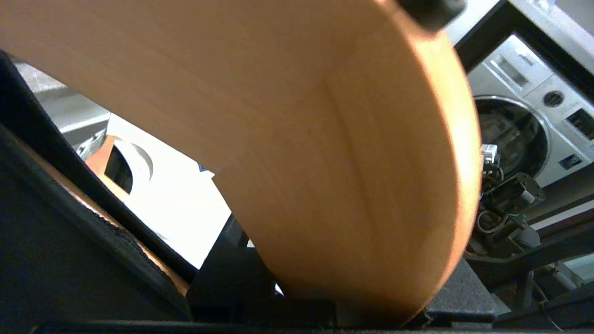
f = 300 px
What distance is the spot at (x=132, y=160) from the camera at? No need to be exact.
Maybe 687 millimeters.
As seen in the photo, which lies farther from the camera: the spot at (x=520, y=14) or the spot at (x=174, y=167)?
Looks like the spot at (x=520, y=14).
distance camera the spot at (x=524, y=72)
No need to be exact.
Somewhere near 1254 millimeters.
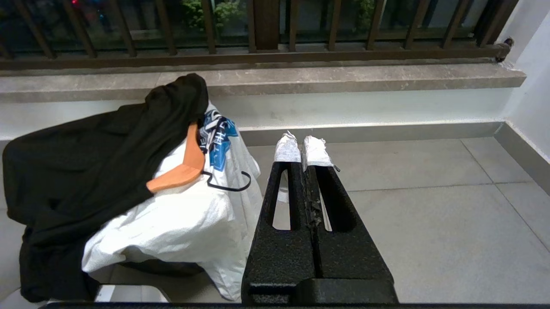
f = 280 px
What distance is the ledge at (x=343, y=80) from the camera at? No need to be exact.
Maybe 855 millimeters.
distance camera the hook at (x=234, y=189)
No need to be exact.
Somewhere near 488 millimeters.
